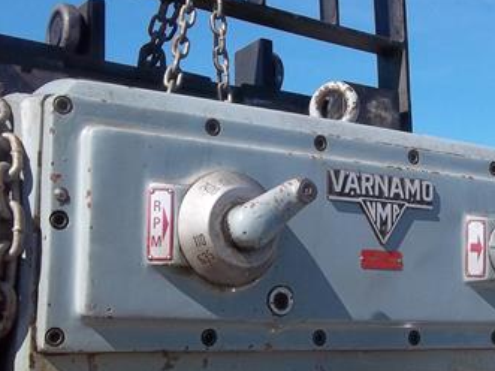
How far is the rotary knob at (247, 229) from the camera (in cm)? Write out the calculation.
Edges: (181, 200), (314, 200)
Physical size ≈ 11.8 cm
Apparent size = 314 − 181 = 133 px
Focal length ≈ 880 px
Depth = focal length × physical size / apparent size = 880 × 11.8 / 133 = 78.1 cm
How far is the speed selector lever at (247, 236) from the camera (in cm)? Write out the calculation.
Edges: (181, 198), (315, 198)
Physical size ≈ 11.8 cm
Apparent size = 315 − 181 = 134 px
Depth = focal length × physical size / apparent size = 880 × 11.8 / 134 = 77.5 cm
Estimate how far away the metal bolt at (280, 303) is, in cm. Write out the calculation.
Edges: (280, 286), (280, 316)
Physical size ≈ 2.9 cm
Apparent size = 316 − 286 = 30 px
Depth = focal length × physical size / apparent size = 880 × 2.9 / 30 = 85.1 cm
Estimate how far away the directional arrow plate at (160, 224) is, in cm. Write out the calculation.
Edges: (160, 184), (160, 265)
Physical size ≈ 7.0 cm
Apparent size = 265 − 184 = 81 px
Depth = focal length × physical size / apparent size = 880 × 7.0 / 81 = 76.0 cm
